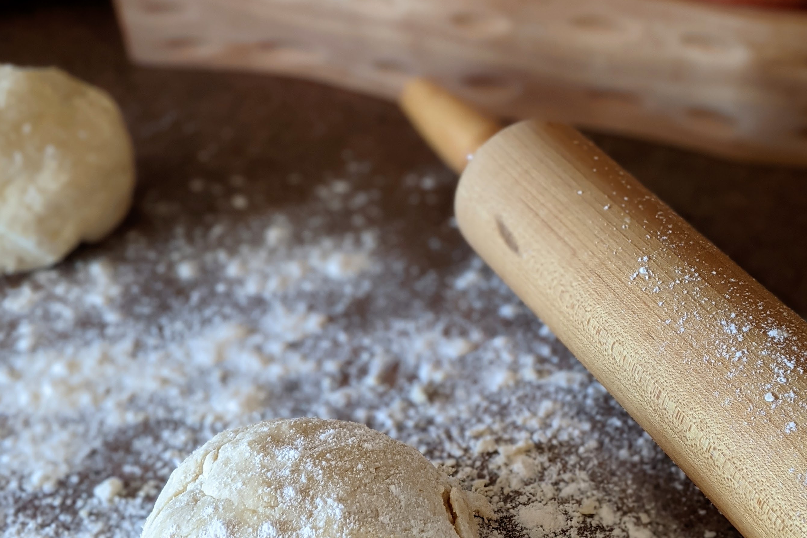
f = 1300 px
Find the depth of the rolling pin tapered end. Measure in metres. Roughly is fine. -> 0.50
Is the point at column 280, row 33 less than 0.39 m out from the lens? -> no
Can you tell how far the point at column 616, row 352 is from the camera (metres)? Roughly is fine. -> 0.42
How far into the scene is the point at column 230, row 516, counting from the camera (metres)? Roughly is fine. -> 0.39
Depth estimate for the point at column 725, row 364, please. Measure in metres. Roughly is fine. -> 0.40
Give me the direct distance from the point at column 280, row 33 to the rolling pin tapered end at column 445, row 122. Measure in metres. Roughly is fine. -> 0.13
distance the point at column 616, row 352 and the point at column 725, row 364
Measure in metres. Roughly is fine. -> 0.04
